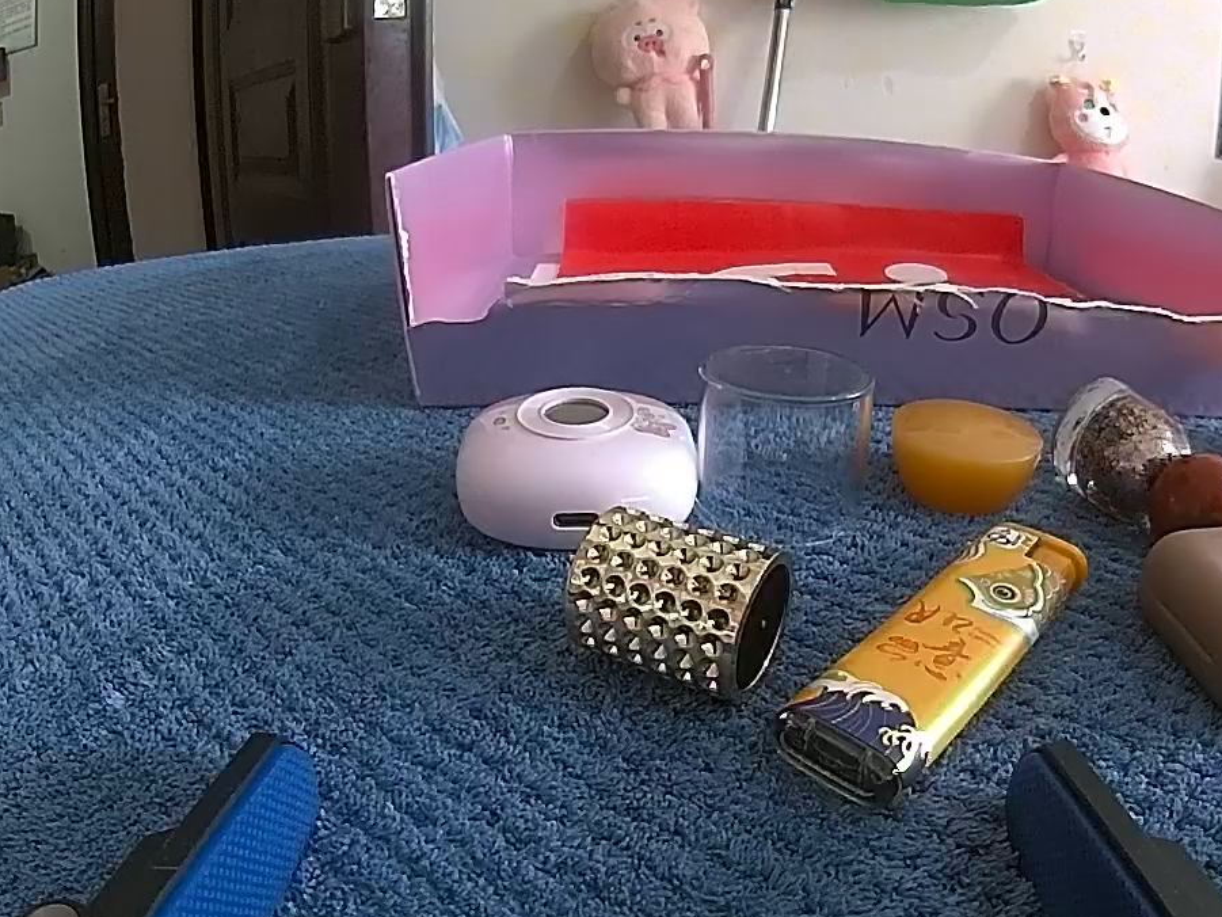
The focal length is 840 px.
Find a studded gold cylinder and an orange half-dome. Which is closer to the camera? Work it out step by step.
Studded gold cylinder: at (678, 602), depth ~ 12.5 cm
Orange half-dome: at (963, 456), depth ~ 17.9 cm
Compare the depths: 12.5 < 17.9
Closer: studded gold cylinder
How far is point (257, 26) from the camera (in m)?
0.837
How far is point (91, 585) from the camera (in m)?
0.153
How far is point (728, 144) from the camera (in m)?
0.402
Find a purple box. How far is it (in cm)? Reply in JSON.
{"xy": [1139, 352], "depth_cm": 23.0}
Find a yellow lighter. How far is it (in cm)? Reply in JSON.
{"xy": [936, 664], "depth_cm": 12.4}
